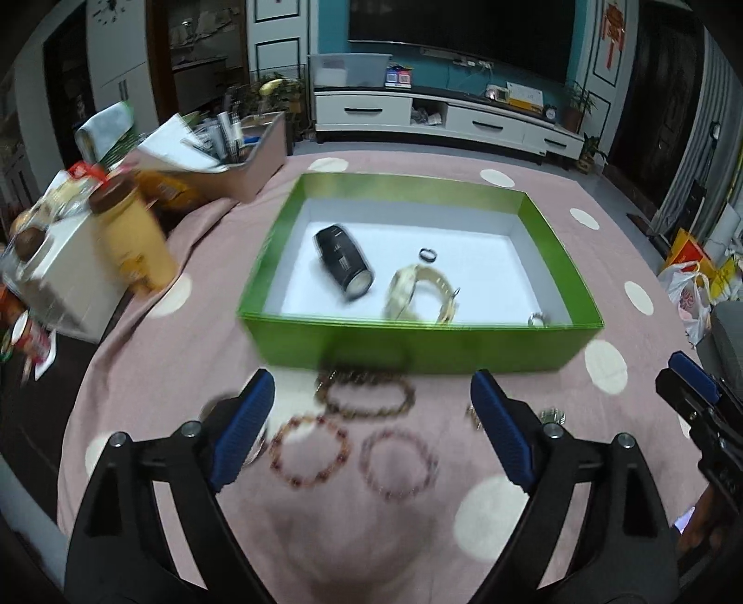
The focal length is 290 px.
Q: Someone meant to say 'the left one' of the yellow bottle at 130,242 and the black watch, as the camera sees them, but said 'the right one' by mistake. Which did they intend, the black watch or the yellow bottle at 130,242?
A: the yellow bottle
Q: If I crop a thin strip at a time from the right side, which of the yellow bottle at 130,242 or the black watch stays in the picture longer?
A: the yellow bottle
